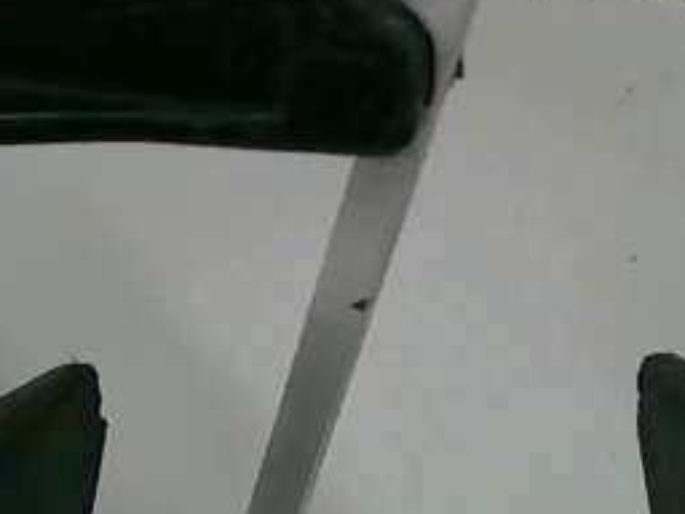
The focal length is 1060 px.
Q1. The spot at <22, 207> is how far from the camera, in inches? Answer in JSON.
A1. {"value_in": 24.4}

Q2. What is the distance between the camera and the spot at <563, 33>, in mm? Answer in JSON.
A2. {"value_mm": 560}

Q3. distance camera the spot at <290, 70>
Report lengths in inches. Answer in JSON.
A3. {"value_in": 4.1}

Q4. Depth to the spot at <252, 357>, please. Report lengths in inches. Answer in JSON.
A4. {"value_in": 20.0}

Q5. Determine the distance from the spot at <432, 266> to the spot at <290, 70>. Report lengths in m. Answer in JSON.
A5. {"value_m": 0.406}

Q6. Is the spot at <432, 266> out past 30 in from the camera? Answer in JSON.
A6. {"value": false}

